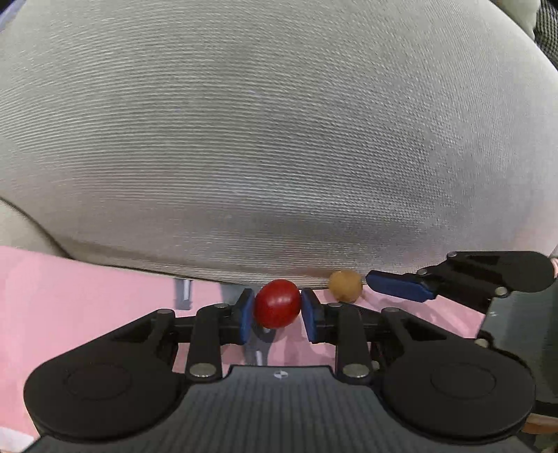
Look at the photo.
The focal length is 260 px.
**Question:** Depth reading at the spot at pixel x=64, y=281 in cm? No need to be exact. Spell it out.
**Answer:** fourteen centimetres

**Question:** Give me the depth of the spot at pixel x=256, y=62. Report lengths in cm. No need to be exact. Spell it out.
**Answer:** thirteen centimetres

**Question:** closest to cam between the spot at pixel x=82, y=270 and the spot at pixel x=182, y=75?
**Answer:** the spot at pixel x=182, y=75

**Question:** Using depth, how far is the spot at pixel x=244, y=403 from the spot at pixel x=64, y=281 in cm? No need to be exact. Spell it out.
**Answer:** eighteen centimetres

